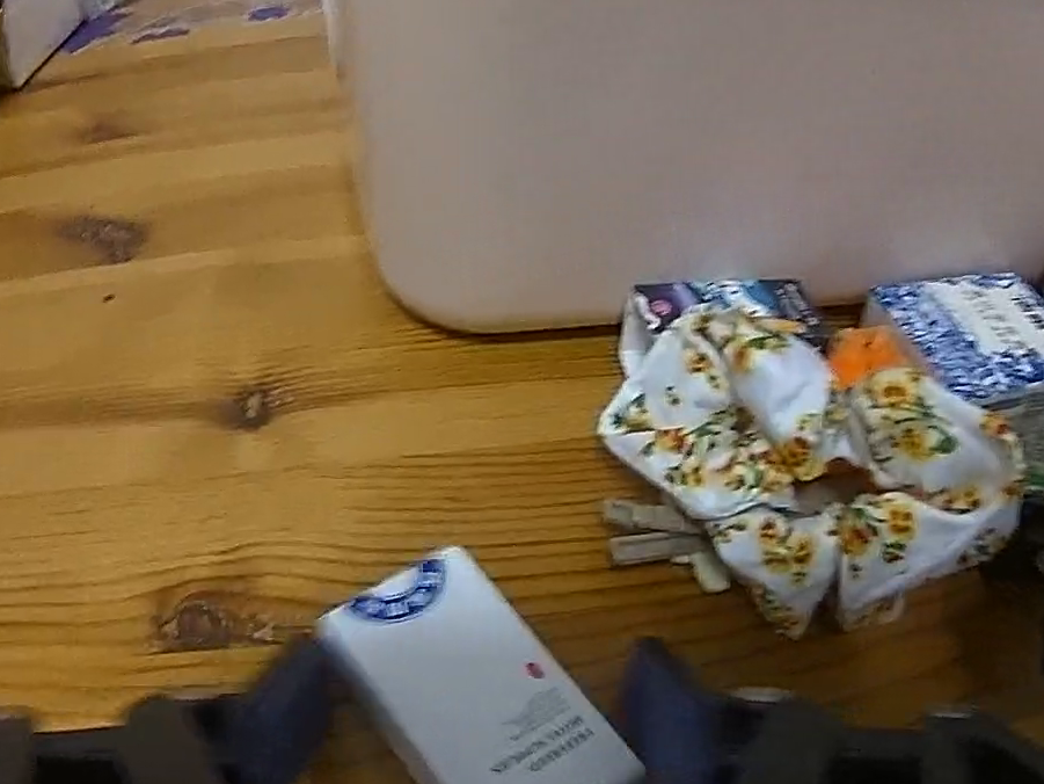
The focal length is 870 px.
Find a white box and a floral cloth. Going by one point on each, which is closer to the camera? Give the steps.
White box: pixel (481, 714), depth ≈ 14.5 cm
Floral cloth: pixel (732, 416), depth ≈ 17.4 cm
Comparison: 14.5 < 17.4
Answer: white box
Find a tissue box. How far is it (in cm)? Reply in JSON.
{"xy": [984, 332], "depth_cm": 21.1}
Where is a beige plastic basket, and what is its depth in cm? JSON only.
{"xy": [623, 55], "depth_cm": 16.3}
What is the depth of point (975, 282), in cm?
22.7
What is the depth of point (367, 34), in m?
0.170
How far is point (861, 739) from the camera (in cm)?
8.9
